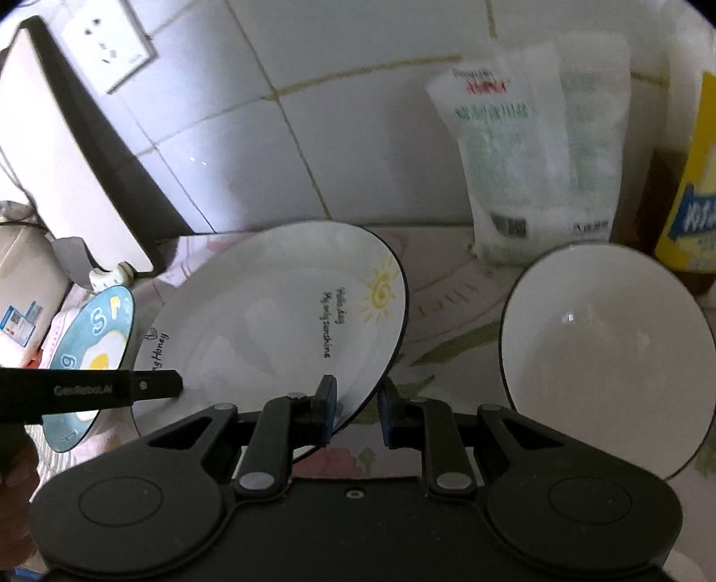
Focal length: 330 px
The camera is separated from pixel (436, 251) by 237mm.
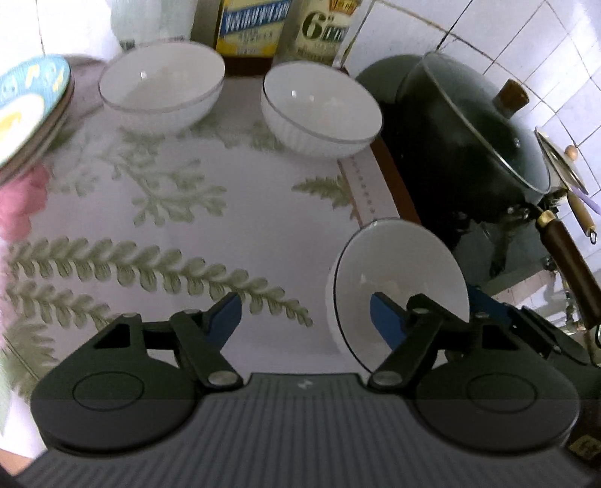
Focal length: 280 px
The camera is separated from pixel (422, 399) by 50mm.
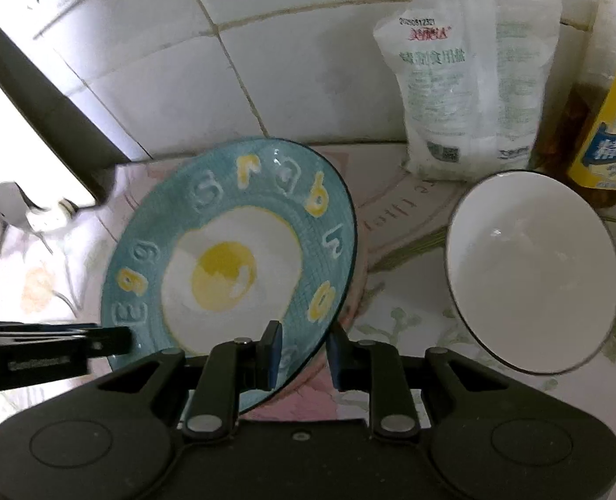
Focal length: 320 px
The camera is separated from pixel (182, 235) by 244mm.
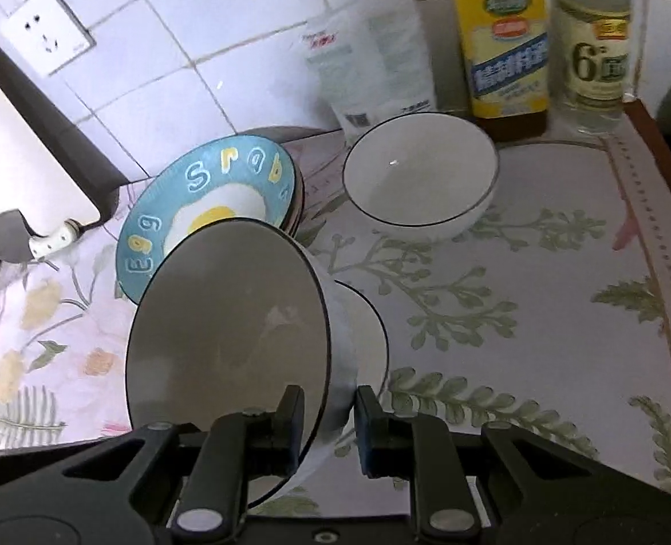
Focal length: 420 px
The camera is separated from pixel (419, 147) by 335mm.
